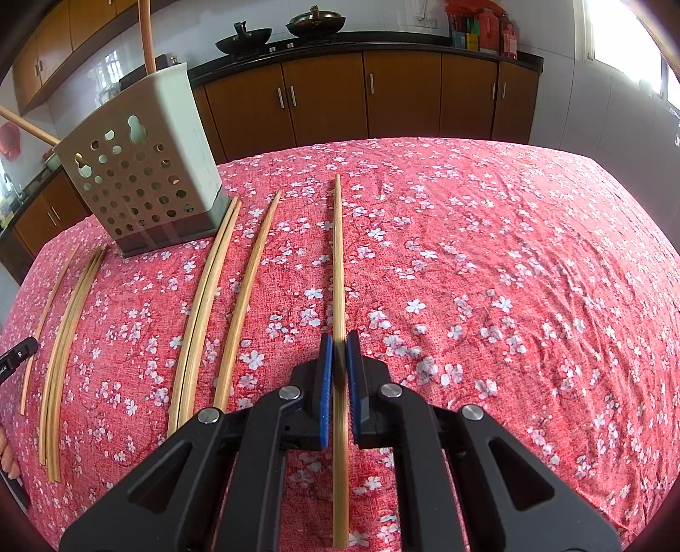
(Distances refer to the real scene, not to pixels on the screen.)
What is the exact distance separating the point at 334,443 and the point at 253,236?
0.510 feet

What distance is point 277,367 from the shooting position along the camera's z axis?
126 millimetres

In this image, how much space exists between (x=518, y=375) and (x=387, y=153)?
0.255 metres

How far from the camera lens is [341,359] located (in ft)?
0.398

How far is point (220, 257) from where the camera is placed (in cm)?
17.5

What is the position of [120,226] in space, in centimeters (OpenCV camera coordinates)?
(-20.3, -4.6, 17.7)

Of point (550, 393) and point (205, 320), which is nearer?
point (550, 393)

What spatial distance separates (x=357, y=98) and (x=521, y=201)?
117.3 cm

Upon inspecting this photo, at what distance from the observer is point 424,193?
8.39 inches

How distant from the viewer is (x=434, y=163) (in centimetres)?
25.2

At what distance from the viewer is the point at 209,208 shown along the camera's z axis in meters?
0.188

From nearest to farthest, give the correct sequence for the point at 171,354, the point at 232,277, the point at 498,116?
the point at 171,354, the point at 232,277, the point at 498,116

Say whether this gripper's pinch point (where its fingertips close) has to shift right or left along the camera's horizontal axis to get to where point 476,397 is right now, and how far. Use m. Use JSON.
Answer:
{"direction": "right", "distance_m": 0.064}

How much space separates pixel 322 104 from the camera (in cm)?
106.8

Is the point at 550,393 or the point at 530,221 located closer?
the point at 550,393

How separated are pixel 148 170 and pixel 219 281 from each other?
0.104 meters

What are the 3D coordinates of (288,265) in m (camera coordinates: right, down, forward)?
(-0.033, -0.007, 0.171)

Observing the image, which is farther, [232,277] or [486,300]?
[232,277]

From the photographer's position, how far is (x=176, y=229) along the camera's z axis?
0.193m

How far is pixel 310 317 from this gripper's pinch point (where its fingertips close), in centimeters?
2.6

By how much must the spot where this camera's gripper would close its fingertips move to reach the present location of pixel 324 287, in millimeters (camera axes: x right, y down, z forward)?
(-10, -30, 27)

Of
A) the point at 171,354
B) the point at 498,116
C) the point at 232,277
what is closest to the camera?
the point at 171,354

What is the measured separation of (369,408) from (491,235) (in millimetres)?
162

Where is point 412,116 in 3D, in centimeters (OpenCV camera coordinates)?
(38.7, -84.4, 116.2)

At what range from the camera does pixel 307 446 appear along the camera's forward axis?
64mm

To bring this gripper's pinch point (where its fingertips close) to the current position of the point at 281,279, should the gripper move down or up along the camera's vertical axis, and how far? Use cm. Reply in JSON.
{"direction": "up", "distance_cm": 3.5}

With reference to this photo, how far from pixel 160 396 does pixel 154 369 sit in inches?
0.79
